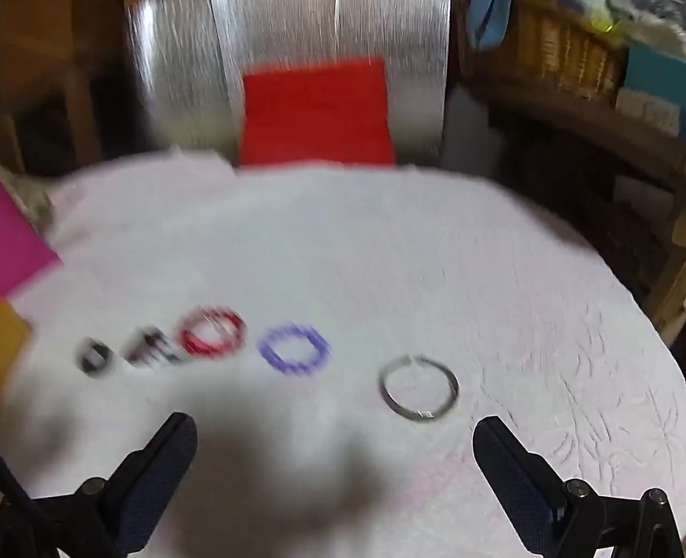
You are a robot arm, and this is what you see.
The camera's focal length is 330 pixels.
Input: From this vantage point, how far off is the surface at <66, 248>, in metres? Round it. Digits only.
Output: 0.54
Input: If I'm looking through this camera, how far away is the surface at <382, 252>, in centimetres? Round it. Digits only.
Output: 42
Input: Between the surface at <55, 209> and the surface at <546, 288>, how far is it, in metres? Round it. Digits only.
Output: 0.93
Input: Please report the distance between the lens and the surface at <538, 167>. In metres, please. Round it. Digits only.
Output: 0.92
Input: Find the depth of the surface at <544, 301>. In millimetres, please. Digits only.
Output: 352
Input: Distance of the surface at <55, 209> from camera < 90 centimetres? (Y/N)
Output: Y
